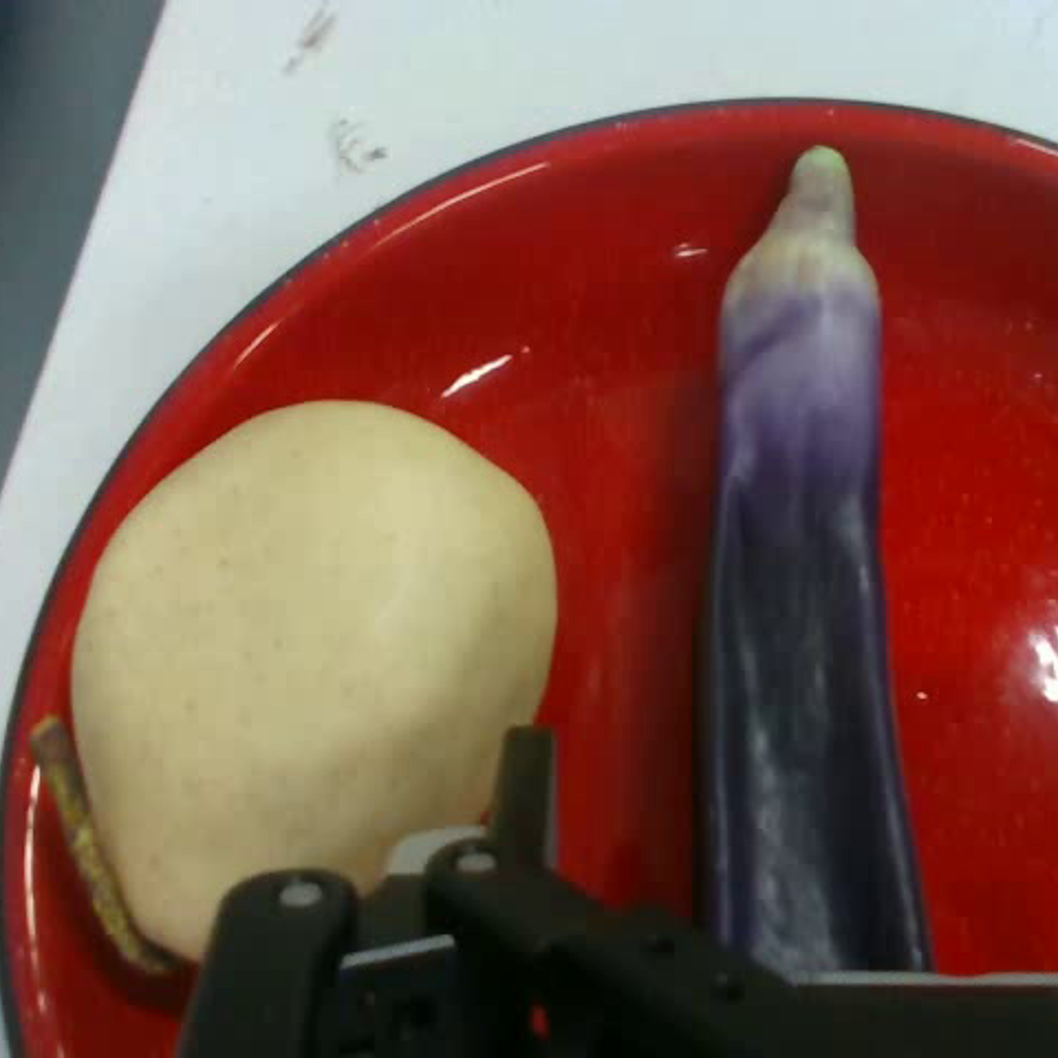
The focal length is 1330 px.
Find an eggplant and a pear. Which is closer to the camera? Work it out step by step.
Eggplant: pixel (803, 598), depth ≈ 21.9 cm
Pear: pixel (314, 660), depth ≈ 19.6 cm
Depths: 19.6 < 21.9
Closer: pear
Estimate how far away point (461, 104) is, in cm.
30.9
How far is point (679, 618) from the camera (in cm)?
25.4
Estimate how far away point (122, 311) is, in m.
0.298
